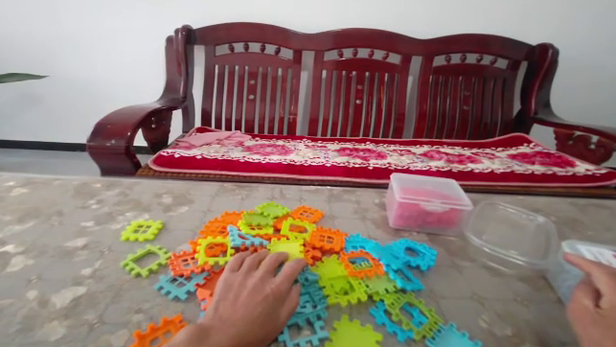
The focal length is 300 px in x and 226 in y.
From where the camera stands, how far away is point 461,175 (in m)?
1.04

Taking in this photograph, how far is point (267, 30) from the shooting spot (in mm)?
1197

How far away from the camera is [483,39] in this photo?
1281mm

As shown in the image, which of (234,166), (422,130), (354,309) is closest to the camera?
(354,309)

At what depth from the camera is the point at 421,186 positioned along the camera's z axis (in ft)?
1.86

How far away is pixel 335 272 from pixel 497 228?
0.970 feet

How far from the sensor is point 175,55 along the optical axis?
116.0cm

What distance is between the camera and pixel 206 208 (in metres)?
0.58

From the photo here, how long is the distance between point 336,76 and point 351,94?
13.0 cm

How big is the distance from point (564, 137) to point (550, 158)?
151 mm

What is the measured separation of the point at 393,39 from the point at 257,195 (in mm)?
1142

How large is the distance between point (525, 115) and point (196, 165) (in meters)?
1.50

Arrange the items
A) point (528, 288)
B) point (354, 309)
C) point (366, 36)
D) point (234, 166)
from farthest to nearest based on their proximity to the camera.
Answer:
point (366, 36)
point (234, 166)
point (528, 288)
point (354, 309)

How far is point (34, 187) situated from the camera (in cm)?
61.4

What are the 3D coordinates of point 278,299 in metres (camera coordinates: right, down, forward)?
(-0.034, 0.176, 0.375)

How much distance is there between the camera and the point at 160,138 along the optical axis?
1160 mm

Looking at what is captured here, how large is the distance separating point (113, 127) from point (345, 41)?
3.387ft

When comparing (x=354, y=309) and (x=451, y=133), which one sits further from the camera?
(x=451, y=133)

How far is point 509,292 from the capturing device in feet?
1.57

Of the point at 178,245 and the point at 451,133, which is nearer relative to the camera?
the point at 178,245

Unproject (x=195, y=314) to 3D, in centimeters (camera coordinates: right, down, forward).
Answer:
(-13.2, 21.1, 40.1)

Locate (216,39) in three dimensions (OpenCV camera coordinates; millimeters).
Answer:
(-403, -779, 1184)

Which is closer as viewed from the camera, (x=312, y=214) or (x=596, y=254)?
(x=596, y=254)
